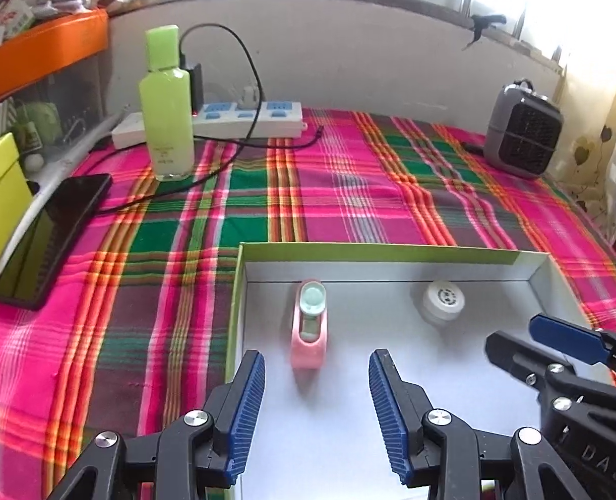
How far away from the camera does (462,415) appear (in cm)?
14.4

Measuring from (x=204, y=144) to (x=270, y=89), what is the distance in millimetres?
230

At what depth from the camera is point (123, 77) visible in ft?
1.43

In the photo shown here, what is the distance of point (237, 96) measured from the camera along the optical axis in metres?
0.50

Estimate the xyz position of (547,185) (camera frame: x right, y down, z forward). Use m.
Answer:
(0.395, -0.120, 0.397)

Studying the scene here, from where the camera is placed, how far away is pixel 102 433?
60 mm

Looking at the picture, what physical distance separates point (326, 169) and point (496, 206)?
0.20 m

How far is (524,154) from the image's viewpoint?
356 millimetres

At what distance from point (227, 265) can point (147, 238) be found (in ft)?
0.25

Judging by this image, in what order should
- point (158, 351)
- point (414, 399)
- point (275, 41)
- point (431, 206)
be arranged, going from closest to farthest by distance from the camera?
point (414, 399), point (158, 351), point (431, 206), point (275, 41)

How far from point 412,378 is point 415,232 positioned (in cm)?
13.3

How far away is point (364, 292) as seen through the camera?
0.20m

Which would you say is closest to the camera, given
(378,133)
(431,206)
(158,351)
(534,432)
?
(534,432)

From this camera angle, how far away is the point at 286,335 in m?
0.18

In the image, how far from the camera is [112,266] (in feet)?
0.67

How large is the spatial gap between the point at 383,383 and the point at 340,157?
0.940ft

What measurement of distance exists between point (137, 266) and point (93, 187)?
0.408ft

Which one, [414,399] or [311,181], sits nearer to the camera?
[414,399]

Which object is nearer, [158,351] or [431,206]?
[158,351]

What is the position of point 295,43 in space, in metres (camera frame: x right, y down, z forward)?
(-0.024, -0.360, 0.451)

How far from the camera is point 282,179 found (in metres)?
0.29

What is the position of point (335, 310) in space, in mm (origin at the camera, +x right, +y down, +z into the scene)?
(17, 38, 191)

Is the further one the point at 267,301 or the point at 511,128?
the point at 511,128
